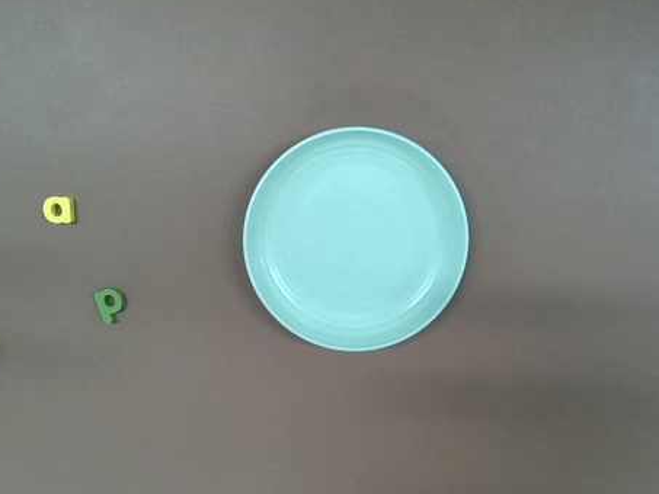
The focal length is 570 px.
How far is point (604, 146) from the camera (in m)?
0.499
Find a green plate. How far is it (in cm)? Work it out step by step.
Position in the image: (357, 237)
Edge pixels: (243, 239), (467, 239)
Apparent span = 467 - 243 = 224 px
Actual span ≈ 19.8 cm
Depth = focal length × actual span / apparent span = 570 × 19.8 / 224 = 50.4 cm
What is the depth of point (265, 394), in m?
0.563
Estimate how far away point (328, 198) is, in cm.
50.6
